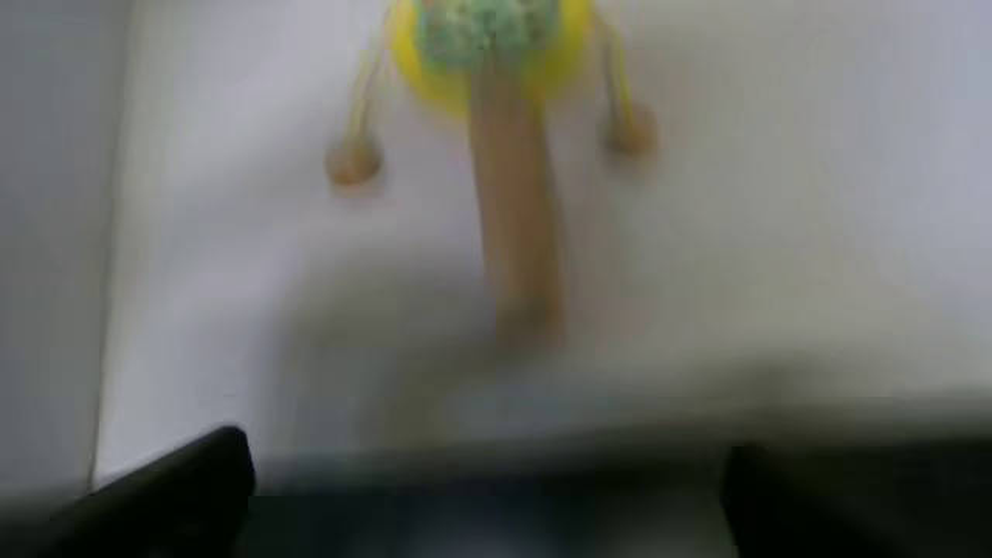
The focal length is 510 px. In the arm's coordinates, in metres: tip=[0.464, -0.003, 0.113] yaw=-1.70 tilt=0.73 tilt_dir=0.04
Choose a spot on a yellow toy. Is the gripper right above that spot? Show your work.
Yellow toy: pixel (487, 53)
Going straight down, the gripper lands at: (505, 434)
Error right in the picture ≈ -0.005 m
Error up in the picture ≈ 0.091 m
Picture right, in the arm's axes = (cos(yaw), sin(yaw)) = (cos(-1.70), sin(-1.70)) = (-0.129, -0.992)
Picture up, in the arm's axes = (-sin(yaw), cos(yaw)) = (0.992, -0.129)
Move = error right * picture right + error up * picture up = -0.005 * (-0.129, -0.992) + 0.091 * (0.992, -0.129) = (0.091, -0.007) m
Goal = tip + move = (0.464, -0.003) + (0.091, -0.007) = (0.555, -0.010) m
Length of the move = sqrt(0.091^2 + (-0.007)^2) = 0.091 m
Lined up (within 0.02 m)? 0.091 >= 0.02, so no
